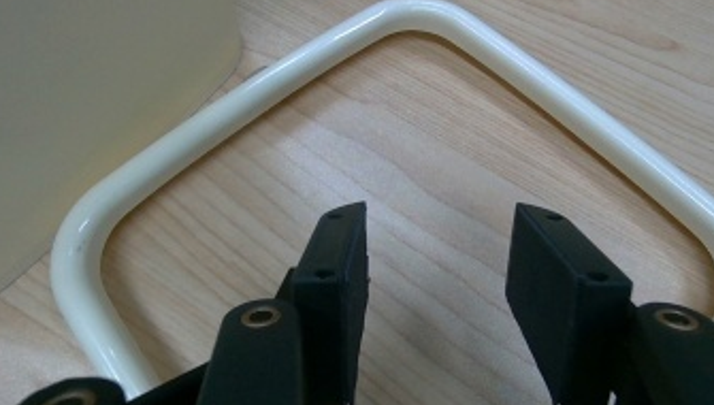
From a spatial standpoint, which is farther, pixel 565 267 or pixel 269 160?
pixel 269 160

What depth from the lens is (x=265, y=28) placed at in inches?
7.38

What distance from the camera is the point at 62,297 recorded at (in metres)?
0.12

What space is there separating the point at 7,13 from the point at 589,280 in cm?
13.2

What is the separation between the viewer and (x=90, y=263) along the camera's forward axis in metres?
0.13

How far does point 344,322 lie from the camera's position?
0.240ft

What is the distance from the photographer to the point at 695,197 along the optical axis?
0.13 meters

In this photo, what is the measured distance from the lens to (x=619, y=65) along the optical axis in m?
0.18

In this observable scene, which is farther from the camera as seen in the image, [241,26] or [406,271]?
[241,26]

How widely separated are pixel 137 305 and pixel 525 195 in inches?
4.95

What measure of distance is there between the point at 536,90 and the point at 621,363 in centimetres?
11.1

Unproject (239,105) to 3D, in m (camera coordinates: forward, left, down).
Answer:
(0.156, 0.038, -0.032)

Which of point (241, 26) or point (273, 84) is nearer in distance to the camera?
point (273, 84)

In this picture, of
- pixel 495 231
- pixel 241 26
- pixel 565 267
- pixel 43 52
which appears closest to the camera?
pixel 565 267

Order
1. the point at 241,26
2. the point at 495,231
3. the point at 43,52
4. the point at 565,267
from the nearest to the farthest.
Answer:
the point at 565,267 < the point at 43,52 < the point at 495,231 < the point at 241,26

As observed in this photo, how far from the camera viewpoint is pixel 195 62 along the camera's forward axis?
163 millimetres

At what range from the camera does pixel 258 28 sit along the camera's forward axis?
18.8cm

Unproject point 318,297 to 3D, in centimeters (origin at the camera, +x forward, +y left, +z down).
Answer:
(7.3, 0.6, 1.5)

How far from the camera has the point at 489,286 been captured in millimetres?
138

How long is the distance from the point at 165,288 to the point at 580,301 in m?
0.12

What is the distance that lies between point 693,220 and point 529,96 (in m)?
0.07

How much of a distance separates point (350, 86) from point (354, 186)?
0.04 m

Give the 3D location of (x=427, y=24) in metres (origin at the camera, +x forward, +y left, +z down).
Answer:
(0.173, -0.026, -0.066)
